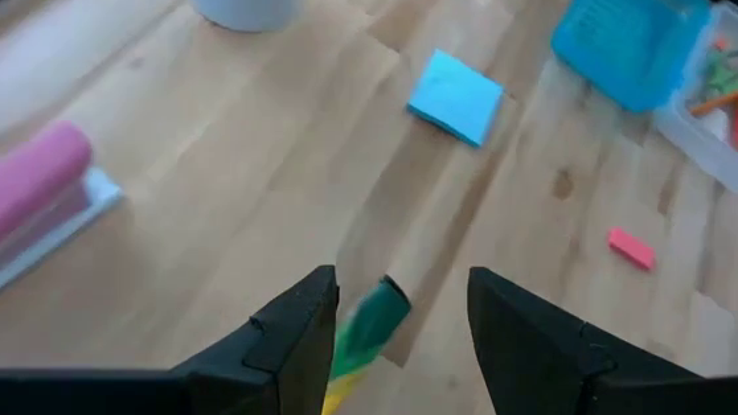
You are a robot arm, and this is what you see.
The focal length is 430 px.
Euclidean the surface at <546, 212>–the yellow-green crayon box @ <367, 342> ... 237 mm
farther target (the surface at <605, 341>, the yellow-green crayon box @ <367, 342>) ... The yellow-green crayon box @ <367, 342>
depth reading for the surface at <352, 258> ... 334 mm
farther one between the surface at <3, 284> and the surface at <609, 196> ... The surface at <609, 196>
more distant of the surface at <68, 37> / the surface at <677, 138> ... The surface at <677, 138>
